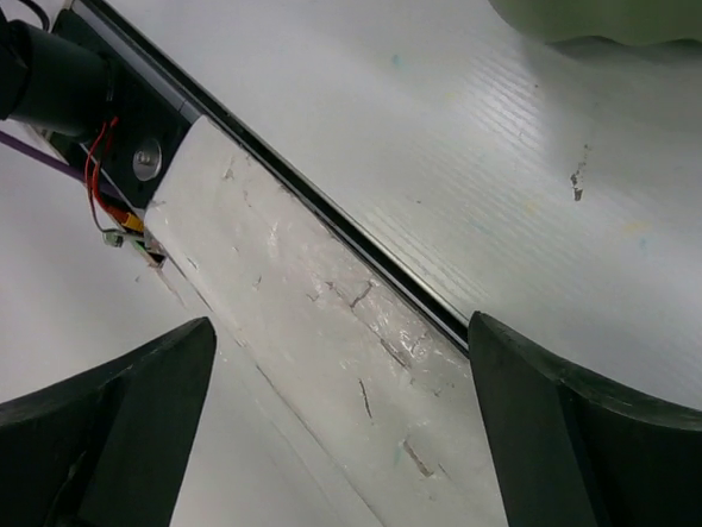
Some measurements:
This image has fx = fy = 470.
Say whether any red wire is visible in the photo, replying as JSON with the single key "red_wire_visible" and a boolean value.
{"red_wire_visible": true}

Point (342, 123) and point (101, 508): which one is nearer to the camera? Tell me briefly.
The nearer one is point (101, 508).

Please report how much more distance separates the camera from point (675, 177) than from point (29, 457). I need it in centimeters. Tell me briefly.
That's about 10.0 cm.

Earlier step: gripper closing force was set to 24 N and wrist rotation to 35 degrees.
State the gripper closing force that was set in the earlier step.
24 N

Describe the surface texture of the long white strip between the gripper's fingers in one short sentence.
It is shiny and wrinkled, with several dark cracks or tears.

Under 60 cm from the camera, the metal strip at (331, 300)?
Yes.

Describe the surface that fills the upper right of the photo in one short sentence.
It is a smooth, whitish surface with a few faint stains and scuffs.

